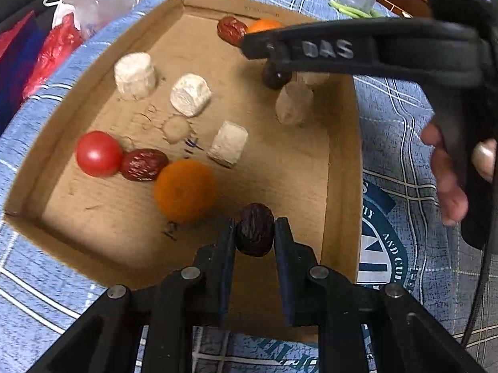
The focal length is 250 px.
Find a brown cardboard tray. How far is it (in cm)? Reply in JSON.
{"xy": [106, 228], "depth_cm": 12.8}
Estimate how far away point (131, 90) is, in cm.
16.9
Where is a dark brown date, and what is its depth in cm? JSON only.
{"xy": [142, 163], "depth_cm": 13.6}
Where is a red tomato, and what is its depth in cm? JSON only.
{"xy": [100, 154], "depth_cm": 12.7}
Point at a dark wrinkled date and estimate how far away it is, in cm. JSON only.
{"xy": [231, 30], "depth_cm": 23.1}
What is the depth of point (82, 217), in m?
0.127
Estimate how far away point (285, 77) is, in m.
0.209
